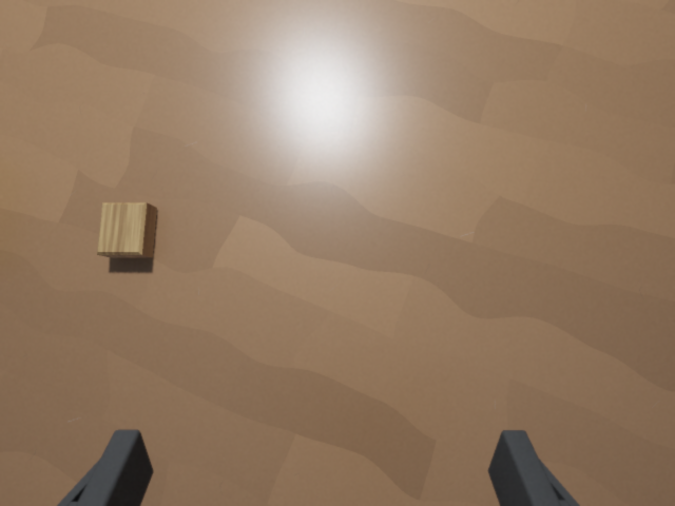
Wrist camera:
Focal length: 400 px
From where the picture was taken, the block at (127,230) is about 22.0 cm away.
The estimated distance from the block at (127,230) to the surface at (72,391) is 9.5 cm.
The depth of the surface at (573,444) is 19.6 cm.
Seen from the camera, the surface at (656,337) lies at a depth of 20.0 cm.
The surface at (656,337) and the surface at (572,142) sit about 10.8 cm from each other.
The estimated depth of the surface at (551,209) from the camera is 21.5 cm.
